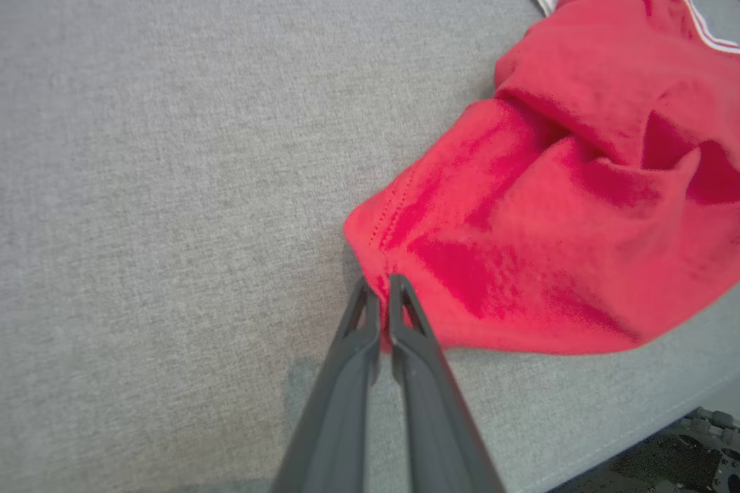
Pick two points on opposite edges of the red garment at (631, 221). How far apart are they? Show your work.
Real size ≈ 14.0 cm
Opposite edges: (496, 91), (713, 300)
Size in the image = √((713 − 496)² + (300 − 91)²) = 301 px
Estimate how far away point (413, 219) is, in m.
0.146
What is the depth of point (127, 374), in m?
0.124
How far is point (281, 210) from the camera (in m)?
0.150
